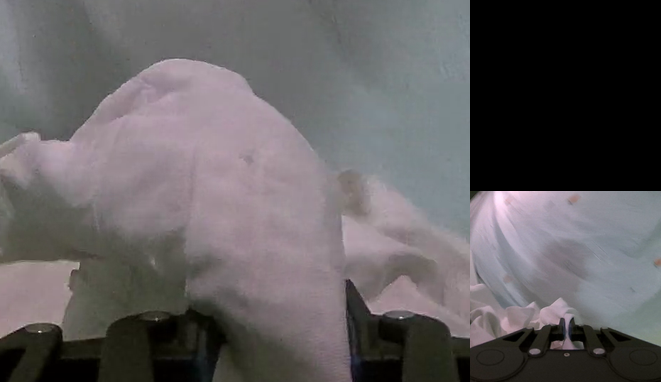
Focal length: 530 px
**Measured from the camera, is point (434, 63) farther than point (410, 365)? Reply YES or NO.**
YES.

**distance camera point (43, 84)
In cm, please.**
61.2cm.

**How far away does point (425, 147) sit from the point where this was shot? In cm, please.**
57.4cm.

